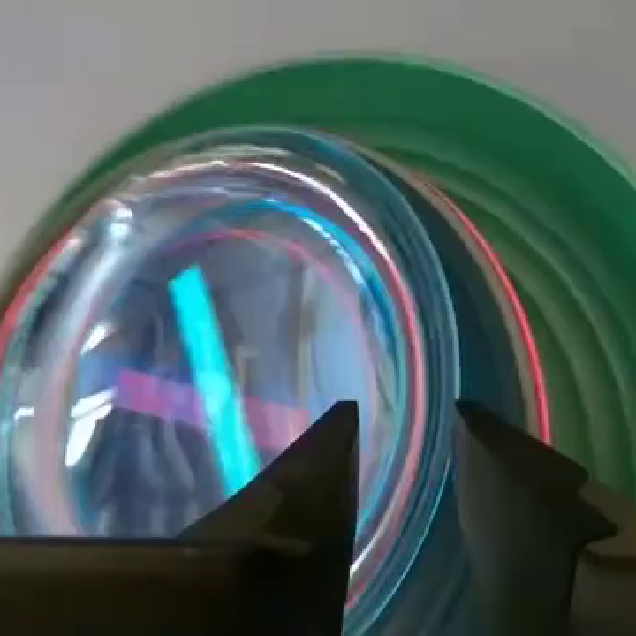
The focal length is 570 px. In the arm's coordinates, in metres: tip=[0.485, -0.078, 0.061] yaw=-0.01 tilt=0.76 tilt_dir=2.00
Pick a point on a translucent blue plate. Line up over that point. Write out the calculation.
Translucent blue plate: pixel (204, 318)
Spot straight below the gripper: (431, 437)
Gap right in the picture ~ -0.062 m
Gap up in the picture ~ 0.036 m
Picture right, in the arm's axes = (cos(yaw), sin(yaw)) = (cos(-0.01), sin(-0.01)) = (1.000, -0.010)
Picture up, in the arm's axes = (-sin(yaw), cos(yaw)) = (0.010, 1.000)
Move = gap right * picture right + gap up * picture up = -0.062 * (1.000, -0.010) + 0.036 * (0.010, 1.000) = (-0.062, 0.037) m
Goal = tip + move = (0.485, -0.078) + (-0.062, 0.037) = (0.423, -0.041) m
Length of the move = sqrt((-0.062)**2 + 0.037**2) = 0.072 m
Lined up before the move (within 0.02 m)? 0.072 >= 0.02, so no
